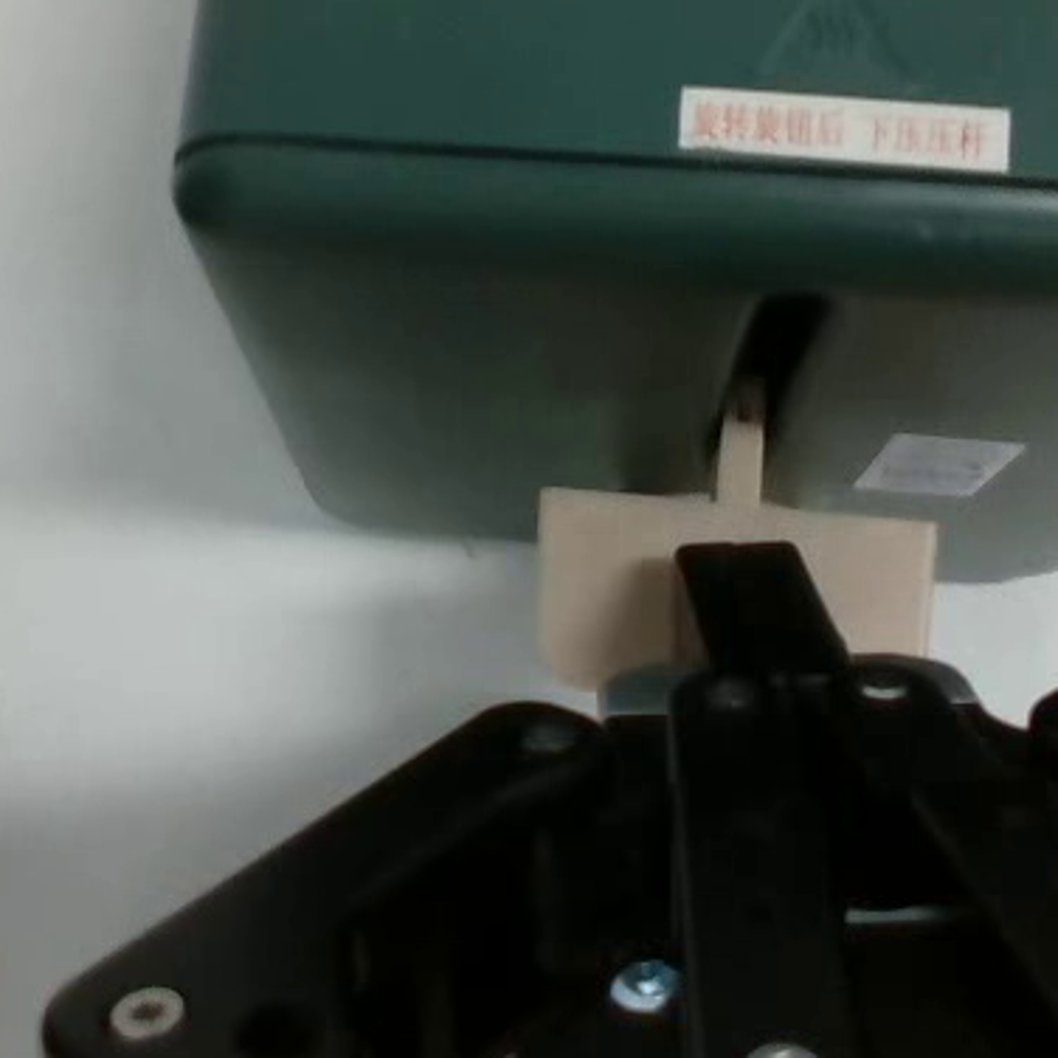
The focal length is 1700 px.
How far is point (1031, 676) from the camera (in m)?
0.295
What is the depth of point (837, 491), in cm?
23.8
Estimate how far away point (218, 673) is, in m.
0.300
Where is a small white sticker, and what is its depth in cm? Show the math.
Position in the image: (876, 133)
Edge pixels: (679, 119), (1010, 141)
Apparent size = √((1010 − 679)² + (141 − 119)²) = 332 px
Actual size ≈ 3.1 cm
Distance from the camera = focal length × actual size / apparent size = 1700 × 3.1 / 332 = 15.9 cm
